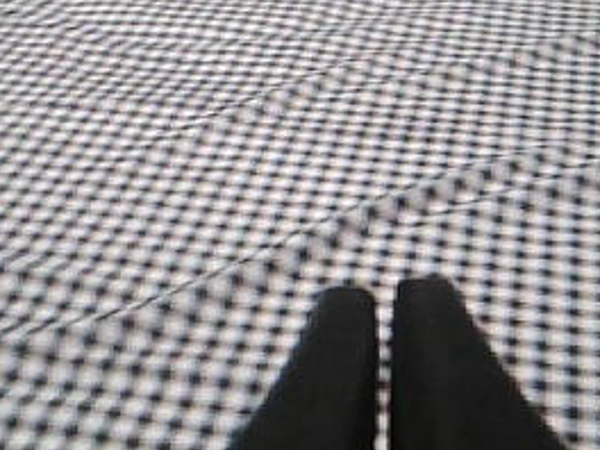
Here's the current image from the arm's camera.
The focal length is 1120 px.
Of the spot at (x=398, y=3) and the spot at (x=407, y=110), the one in front from the camera's view is the spot at (x=407, y=110).
The depth of the spot at (x=278, y=219) is 91.7 centimeters.
Taking depth into account, the spot at (x=278, y=219) and the spot at (x=398, y=3) are 44.2 centimeters apart.
The direct distance between the spot at (x=198, y=28) and the spot at (x=410, y=437) works out to 116.4 centimeters.
